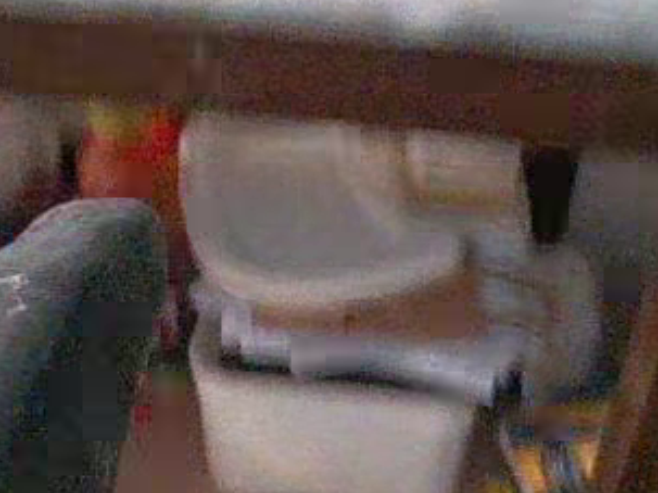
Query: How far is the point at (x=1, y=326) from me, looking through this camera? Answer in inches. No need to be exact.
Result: 3
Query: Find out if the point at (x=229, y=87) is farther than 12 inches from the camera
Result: yes
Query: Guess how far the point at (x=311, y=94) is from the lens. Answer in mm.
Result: 533
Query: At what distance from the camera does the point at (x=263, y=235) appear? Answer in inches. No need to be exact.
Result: 40
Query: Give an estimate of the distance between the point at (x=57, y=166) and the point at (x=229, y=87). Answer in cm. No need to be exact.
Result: 75
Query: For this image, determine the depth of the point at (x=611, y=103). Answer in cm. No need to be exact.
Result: 52
